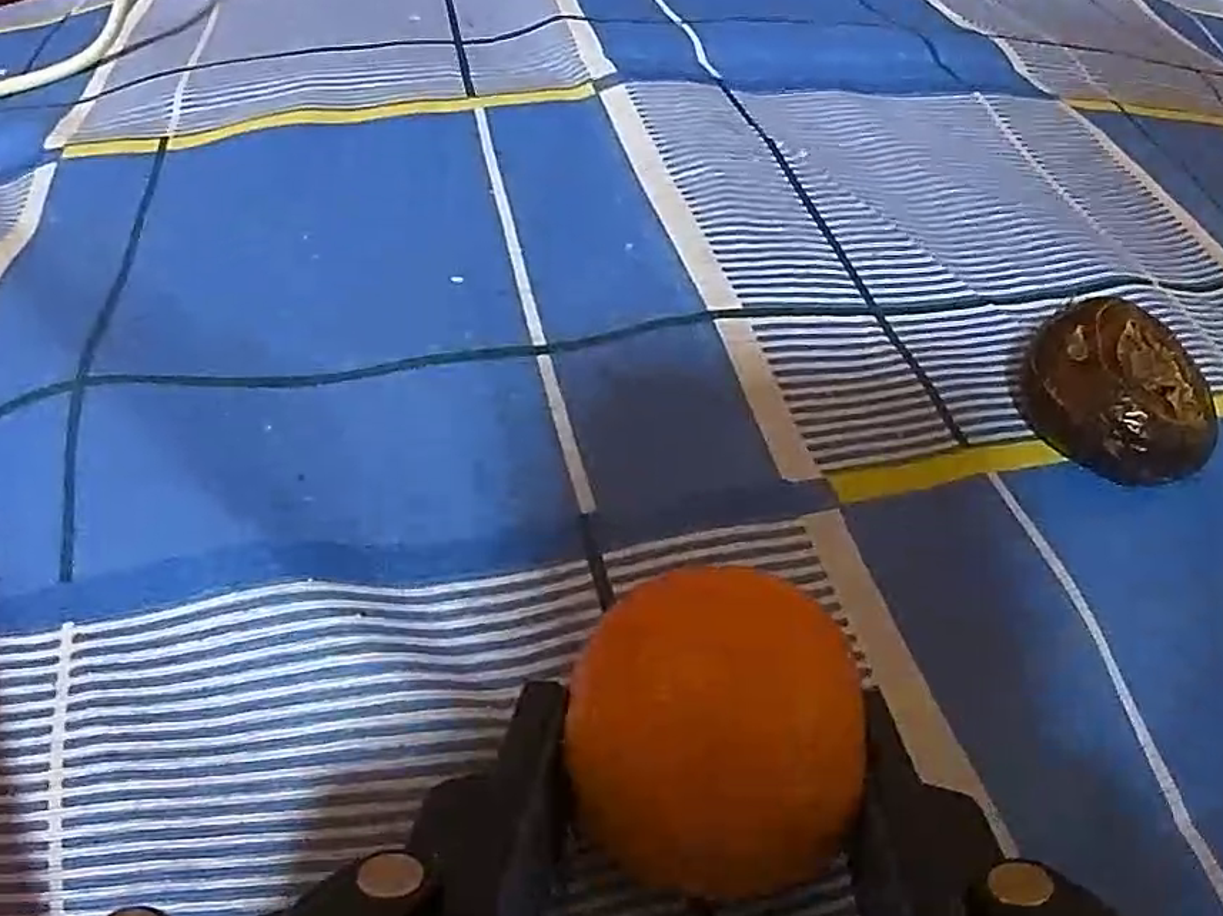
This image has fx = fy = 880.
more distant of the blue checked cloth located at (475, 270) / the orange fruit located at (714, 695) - The blue checked cloth.
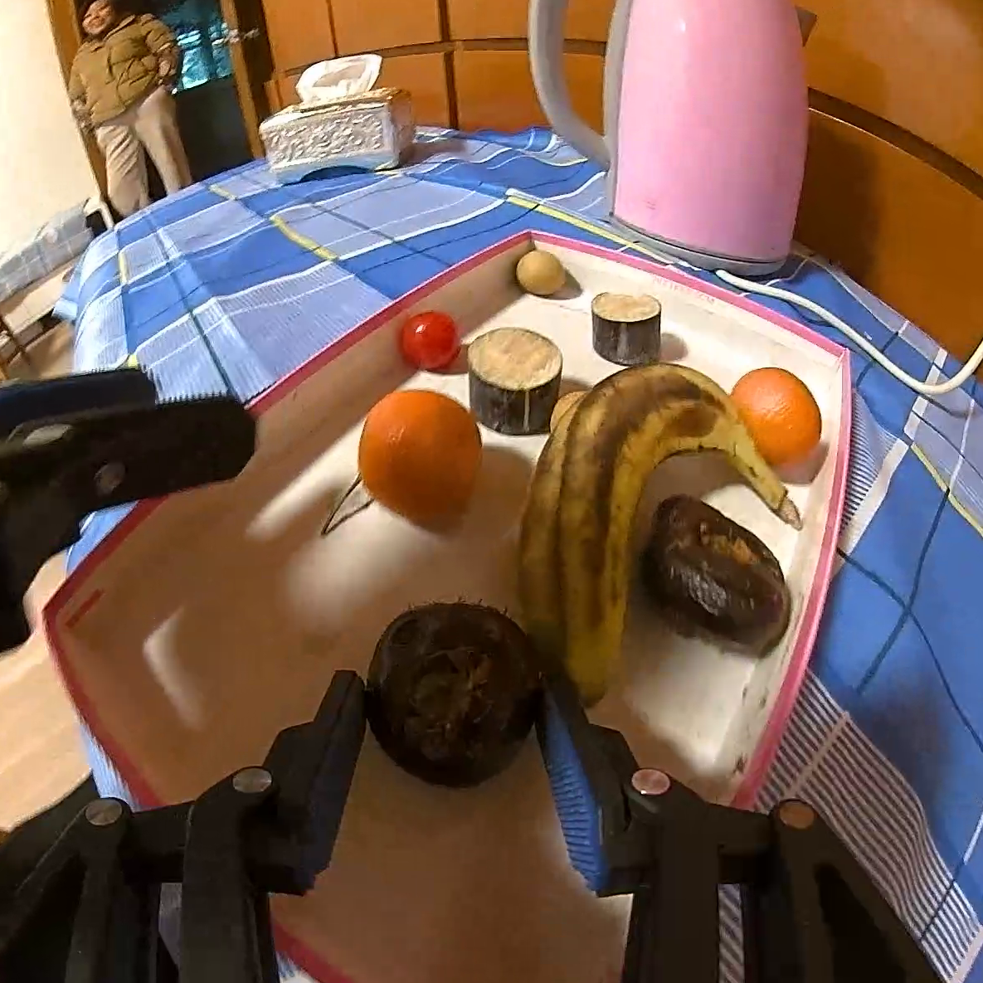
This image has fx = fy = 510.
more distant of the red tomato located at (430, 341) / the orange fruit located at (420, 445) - The red tomato.
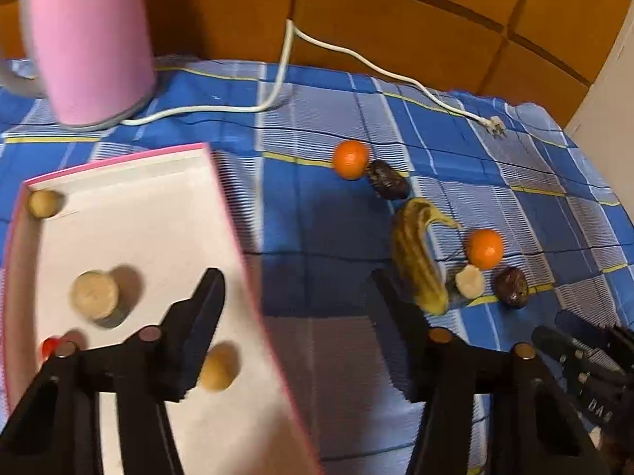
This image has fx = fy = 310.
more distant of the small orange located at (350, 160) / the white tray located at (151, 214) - The small orange.
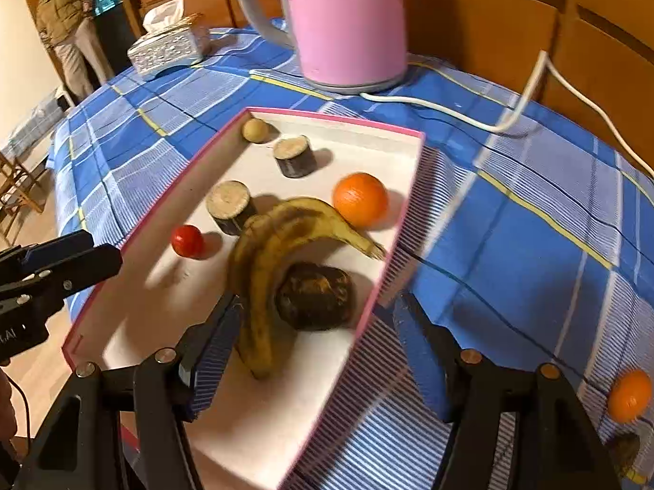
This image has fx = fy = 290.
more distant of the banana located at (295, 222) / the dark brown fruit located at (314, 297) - The banana.
